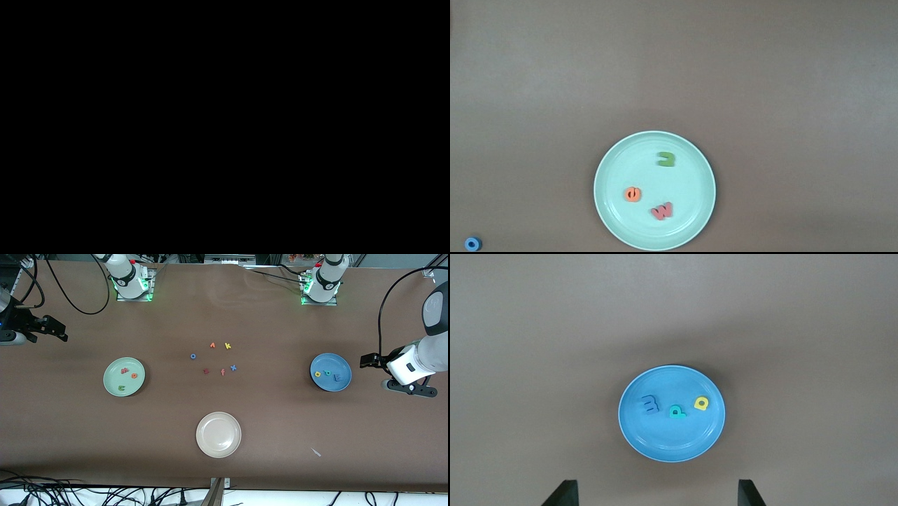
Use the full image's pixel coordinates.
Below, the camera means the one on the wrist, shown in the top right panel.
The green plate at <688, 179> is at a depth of 22 inches.
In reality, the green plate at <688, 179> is 8 inches wide.
